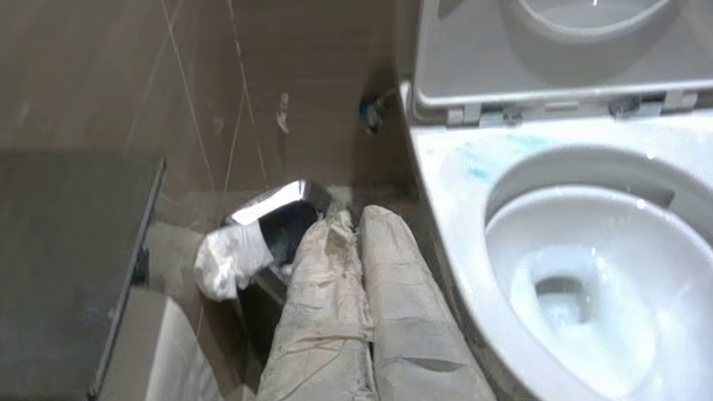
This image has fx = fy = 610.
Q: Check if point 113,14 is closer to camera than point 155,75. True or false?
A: True.
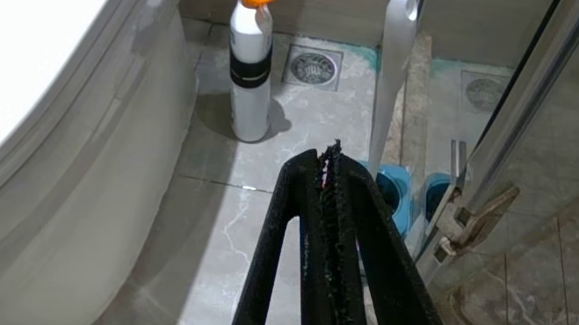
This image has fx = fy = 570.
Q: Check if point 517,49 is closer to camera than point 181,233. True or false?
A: True.
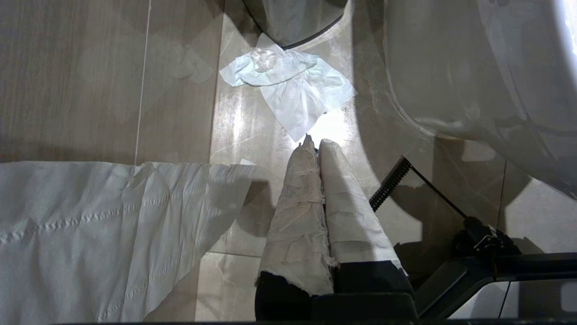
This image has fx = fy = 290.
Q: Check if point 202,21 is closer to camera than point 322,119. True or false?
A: True.
